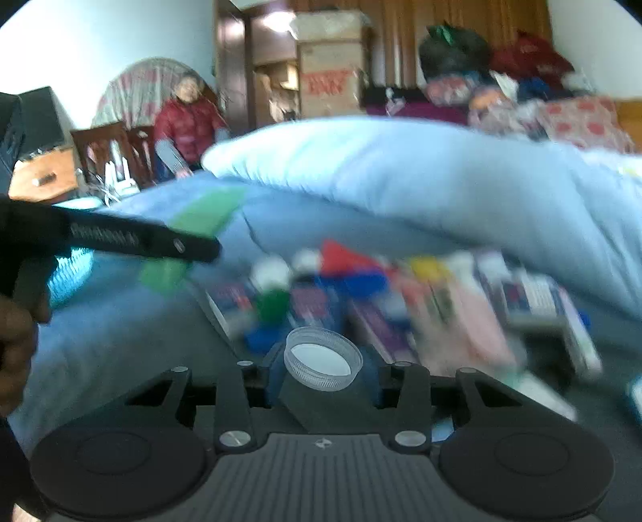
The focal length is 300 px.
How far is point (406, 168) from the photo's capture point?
535mm

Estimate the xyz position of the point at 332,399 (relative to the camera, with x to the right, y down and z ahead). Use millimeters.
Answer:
(5, 85, 199)

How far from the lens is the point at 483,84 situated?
1.26 meters

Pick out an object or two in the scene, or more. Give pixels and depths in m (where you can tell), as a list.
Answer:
- red jacket (185, 129): 1.572 m
- clear plastic lid (323, 363)
- thick light-blue duvet (401, 181): 0.541 m

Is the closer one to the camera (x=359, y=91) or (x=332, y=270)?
(x=332, y=270)

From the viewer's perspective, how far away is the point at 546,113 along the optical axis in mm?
895

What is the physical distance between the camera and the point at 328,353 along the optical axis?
127 mm

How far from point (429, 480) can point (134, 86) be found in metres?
2.58

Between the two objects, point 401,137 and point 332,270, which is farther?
point 401,137

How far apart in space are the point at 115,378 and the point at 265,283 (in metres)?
0.17

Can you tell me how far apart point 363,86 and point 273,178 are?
127.2 centimetres

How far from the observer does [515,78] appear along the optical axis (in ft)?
3.76

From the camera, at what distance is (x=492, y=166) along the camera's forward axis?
0.42m

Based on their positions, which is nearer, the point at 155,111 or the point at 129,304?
the point at 129,304

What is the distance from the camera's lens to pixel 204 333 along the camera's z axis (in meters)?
0.27

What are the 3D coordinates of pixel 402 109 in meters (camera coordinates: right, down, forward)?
(0.435, -0.944, 1.432)

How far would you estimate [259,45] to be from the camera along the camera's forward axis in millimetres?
2498

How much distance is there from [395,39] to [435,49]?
501 mm
